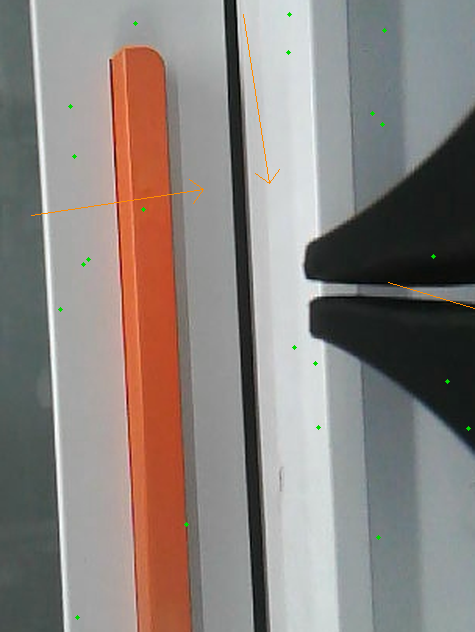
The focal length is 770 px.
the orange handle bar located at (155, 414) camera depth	0.39 m
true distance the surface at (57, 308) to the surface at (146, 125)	0.10 m
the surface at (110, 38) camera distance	0.39 m
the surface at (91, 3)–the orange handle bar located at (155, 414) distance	0.21 m
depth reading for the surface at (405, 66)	0.38 m
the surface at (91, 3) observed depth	0.39 m
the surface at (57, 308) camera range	0.39 m
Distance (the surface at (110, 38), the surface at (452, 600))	0.33 m
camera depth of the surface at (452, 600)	0.40 m
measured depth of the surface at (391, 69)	0.37 m
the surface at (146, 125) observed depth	0.38 m
